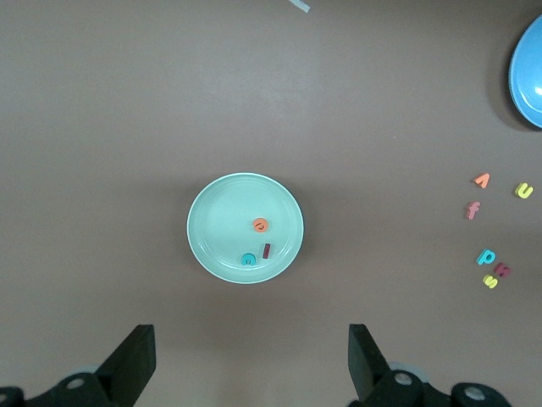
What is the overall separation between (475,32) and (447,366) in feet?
2.062

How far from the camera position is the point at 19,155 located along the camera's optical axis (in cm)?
53.8

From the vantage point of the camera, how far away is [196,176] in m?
0.559

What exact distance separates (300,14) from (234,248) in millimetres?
398

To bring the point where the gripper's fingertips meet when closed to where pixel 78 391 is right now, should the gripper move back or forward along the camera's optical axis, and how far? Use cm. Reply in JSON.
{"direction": "back", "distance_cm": 6.5}

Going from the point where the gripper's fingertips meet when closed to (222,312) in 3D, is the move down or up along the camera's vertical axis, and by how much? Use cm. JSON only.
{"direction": "down", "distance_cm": 13.7}

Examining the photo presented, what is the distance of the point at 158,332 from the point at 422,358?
20.78 inches

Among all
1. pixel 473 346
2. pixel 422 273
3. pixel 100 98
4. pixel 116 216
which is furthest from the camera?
pixel 473 346

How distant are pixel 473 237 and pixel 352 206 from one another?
241 millimetres

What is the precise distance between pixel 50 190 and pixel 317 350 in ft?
1.866

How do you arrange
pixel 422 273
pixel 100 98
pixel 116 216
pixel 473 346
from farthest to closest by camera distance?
pixel 473 346 → pixel 422 273 → pixel 116 216 → pixel 100 98

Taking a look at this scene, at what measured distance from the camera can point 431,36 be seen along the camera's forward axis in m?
0.524

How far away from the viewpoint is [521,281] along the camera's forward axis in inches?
24.90

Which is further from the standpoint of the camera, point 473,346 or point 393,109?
point 473,346

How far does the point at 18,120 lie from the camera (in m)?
0.525

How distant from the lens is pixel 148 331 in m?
0.148

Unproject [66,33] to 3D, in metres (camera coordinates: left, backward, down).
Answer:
(0.318, -0.500, -0.267)

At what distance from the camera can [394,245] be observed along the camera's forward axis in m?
0.604

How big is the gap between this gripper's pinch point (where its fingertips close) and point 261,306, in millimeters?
473

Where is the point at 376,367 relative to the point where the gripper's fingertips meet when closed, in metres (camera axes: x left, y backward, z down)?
(-0.046, 0.050, -0.006)

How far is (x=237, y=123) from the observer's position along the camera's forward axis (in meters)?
0.542

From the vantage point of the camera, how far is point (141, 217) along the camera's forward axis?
1.872ft

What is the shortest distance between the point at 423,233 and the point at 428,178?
4.01 inches

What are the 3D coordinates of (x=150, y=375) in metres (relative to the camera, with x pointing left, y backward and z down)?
(0.054, -0.144, 0.074)

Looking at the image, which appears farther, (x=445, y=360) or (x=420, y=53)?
(x=445, y=360)

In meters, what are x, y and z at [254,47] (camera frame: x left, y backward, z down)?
(0.030, -0.517, -0.252)
